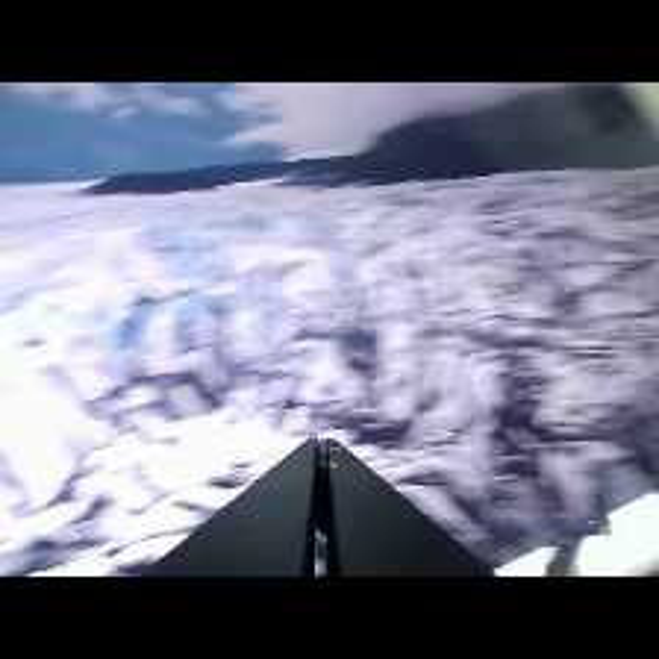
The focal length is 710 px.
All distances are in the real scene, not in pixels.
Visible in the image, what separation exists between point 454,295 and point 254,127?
0.927 feet

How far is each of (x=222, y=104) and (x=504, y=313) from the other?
380 mm

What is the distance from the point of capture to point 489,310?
75.6 cm

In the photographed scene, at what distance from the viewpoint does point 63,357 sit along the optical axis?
0.576 m

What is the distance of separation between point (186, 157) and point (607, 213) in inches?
21.22

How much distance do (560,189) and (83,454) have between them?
0.669 metres

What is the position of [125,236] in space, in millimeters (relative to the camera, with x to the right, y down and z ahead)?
(-168, -96, 649)

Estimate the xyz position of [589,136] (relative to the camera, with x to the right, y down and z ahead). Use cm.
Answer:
(39.0, -28.3, 97.7)

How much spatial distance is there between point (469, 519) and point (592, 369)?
0.246 meters

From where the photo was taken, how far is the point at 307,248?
0.717 m

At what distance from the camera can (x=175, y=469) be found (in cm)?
56.4

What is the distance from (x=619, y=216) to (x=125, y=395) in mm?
673

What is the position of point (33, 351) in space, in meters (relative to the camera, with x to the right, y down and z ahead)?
(-0.221, 0.008, 0.570)

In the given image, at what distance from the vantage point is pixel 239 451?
588 millimetres

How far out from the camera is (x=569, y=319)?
30.97 inches

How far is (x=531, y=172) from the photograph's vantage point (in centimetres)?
89.9

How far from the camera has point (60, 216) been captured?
2.084ft

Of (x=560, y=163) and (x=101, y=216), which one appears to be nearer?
(x=101, y=216)

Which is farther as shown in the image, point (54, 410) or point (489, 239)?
point (489, 239)

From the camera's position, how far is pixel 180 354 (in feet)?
2.009
